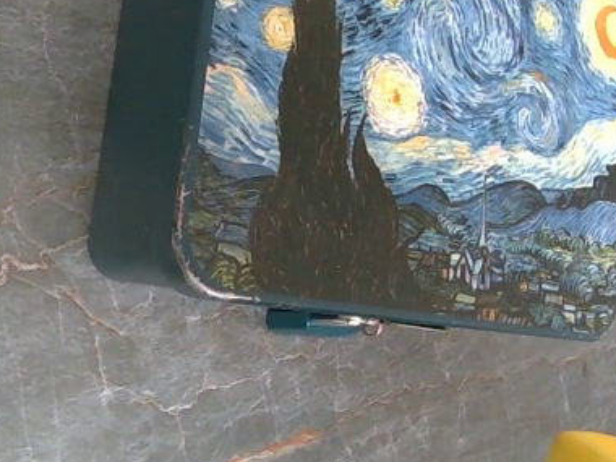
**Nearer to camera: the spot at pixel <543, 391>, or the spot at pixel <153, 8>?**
The spot at pixel <153, 8> is closest.

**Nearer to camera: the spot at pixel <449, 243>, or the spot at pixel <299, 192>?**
The spot at pixel <299, 192> is closest.

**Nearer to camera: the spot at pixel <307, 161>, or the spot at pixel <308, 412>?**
The spot at pixel <307, 161> is closest.

